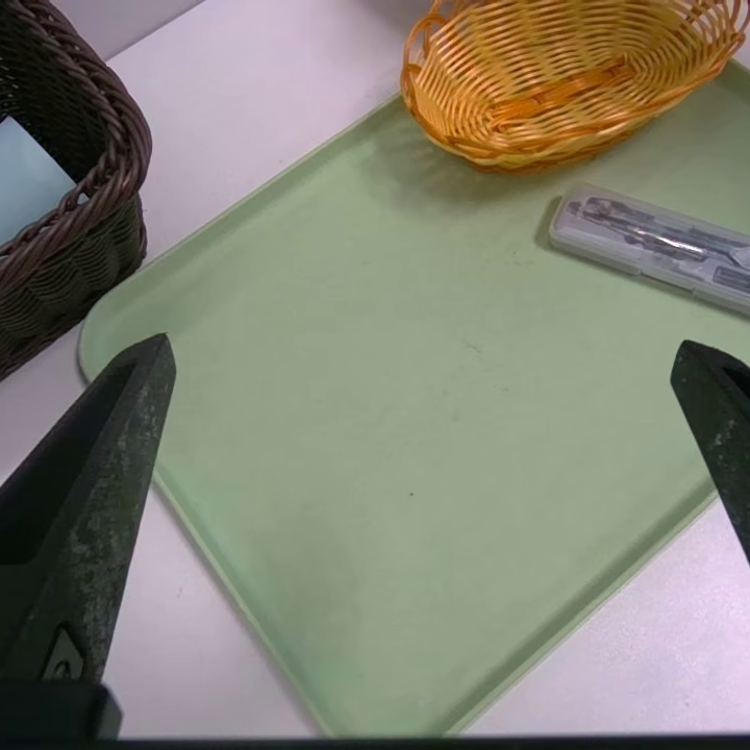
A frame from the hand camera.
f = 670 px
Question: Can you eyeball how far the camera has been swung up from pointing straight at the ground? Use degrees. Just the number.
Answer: 23

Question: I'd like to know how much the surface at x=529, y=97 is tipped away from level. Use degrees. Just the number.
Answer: 6

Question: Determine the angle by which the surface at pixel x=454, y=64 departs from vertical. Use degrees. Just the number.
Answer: 32

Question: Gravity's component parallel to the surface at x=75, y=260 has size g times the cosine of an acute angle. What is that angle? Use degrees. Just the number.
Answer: 26

